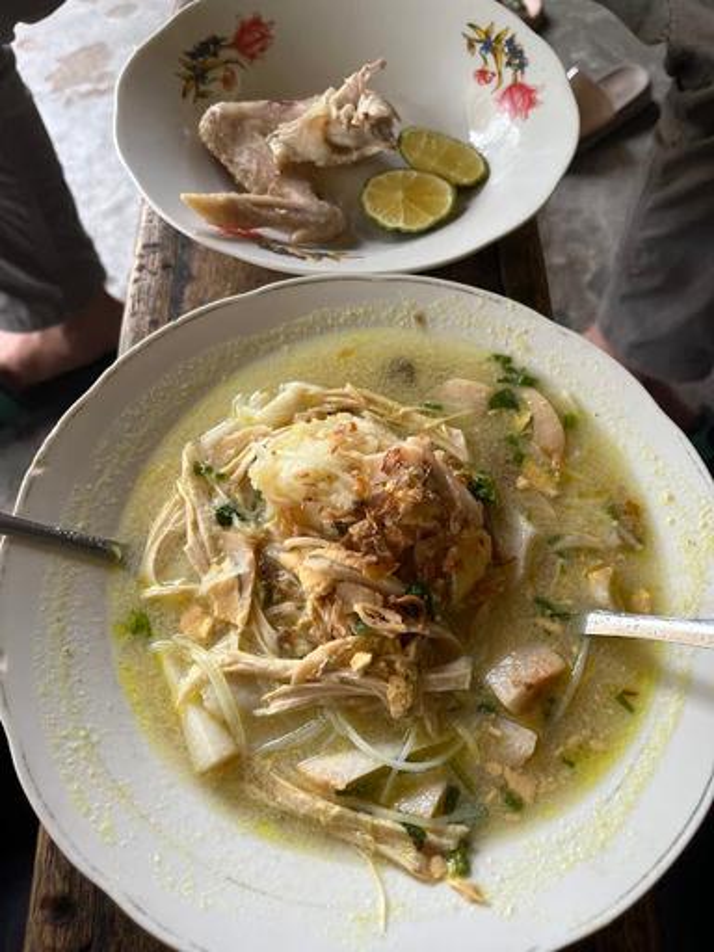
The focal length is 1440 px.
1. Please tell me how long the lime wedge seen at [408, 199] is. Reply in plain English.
The span of the lime wedge seen at [408, 199] along its longest direction is 4 centimeters.
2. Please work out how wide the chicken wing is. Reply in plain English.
Edge to edge, the chicken wing spans 7 centimeters.
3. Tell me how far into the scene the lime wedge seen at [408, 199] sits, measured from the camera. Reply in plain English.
Seen from the camera, the lime wedge seen at [408, 199] lies at a depth of 64 centimeters.
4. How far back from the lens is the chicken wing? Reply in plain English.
The z-distance from the camera to the chicken wing is 64 centimeters.
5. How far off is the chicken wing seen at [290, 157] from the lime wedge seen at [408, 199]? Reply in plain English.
The distance from the lime wedge seen at [408, 199] to the chicken wing seen at [290, 157] is 6 centimeters.
